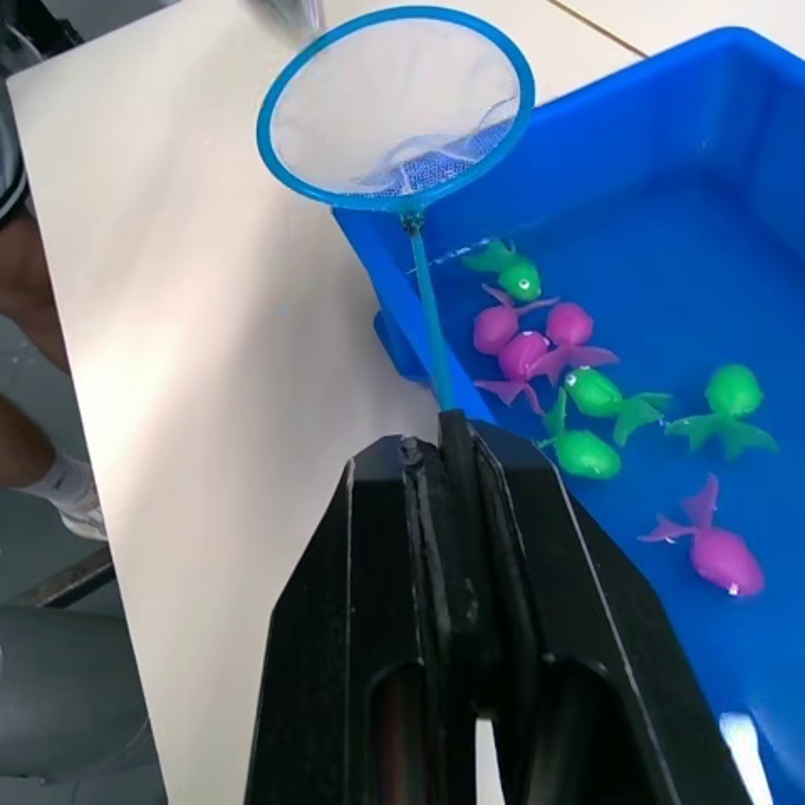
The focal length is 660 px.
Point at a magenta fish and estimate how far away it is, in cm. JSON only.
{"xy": [571, 326], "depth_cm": 26.0}
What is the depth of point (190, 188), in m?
0.42
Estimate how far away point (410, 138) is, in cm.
18.1
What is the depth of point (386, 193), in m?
0.17
